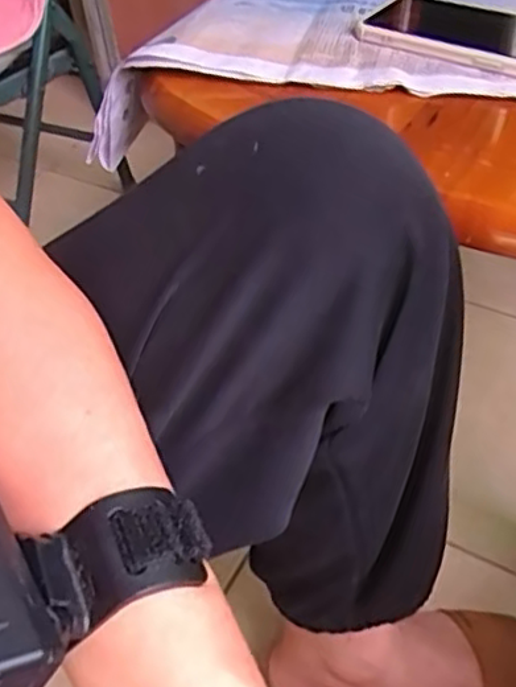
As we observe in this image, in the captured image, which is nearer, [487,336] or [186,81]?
[186,81]

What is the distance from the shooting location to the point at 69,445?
26.3cm

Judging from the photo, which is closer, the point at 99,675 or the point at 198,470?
the point at 99,675

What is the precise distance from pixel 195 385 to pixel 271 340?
0.035 meters

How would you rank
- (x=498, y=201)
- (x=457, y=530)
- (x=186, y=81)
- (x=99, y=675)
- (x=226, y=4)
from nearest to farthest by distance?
1. (x=99, y=675)
2. (x=498, y=201)
3. (x=186, y=81)
4. (x=226, y=4)
5. (x=457, y=530)

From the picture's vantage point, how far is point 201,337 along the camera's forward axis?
0.292 meters

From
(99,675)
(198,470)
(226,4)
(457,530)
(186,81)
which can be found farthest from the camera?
(457,530)

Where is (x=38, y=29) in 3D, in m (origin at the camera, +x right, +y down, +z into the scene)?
(-0.253, -0.362, 0.833)

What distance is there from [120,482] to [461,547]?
1.679ft

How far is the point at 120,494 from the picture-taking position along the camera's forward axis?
0.256 m

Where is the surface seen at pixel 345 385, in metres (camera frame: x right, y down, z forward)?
(0.033, 0.016, 0.293)

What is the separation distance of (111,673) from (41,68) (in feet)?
2.570

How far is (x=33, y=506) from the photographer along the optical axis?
0.259 meters

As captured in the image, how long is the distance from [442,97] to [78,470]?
32.2 cm

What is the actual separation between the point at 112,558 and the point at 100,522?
0.013m

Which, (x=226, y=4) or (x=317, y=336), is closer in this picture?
(x=317, y=336)

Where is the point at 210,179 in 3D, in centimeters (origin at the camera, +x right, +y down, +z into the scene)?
(-1.9, -6.5, 29.5)

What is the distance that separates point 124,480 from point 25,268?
9.1 centimetres

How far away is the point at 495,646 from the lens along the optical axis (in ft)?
1.974

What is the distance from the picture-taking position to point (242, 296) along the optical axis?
11.19 inches

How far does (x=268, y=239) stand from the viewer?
0.917 ft

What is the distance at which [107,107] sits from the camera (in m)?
0.513

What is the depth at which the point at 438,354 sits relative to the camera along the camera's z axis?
34.8 cm
